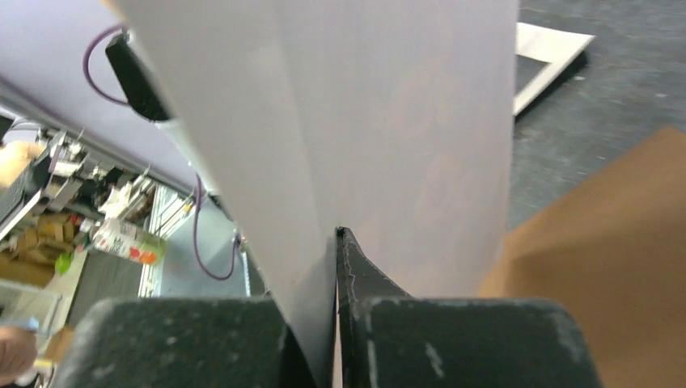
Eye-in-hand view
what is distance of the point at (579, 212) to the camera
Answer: 40.4 cm
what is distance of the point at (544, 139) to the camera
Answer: 47.6 cm
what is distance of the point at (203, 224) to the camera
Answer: 99.1 cm
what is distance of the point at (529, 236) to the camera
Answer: 42.7 cm
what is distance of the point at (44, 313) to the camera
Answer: 410.2 cm
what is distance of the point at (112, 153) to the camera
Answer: 91.2 cm
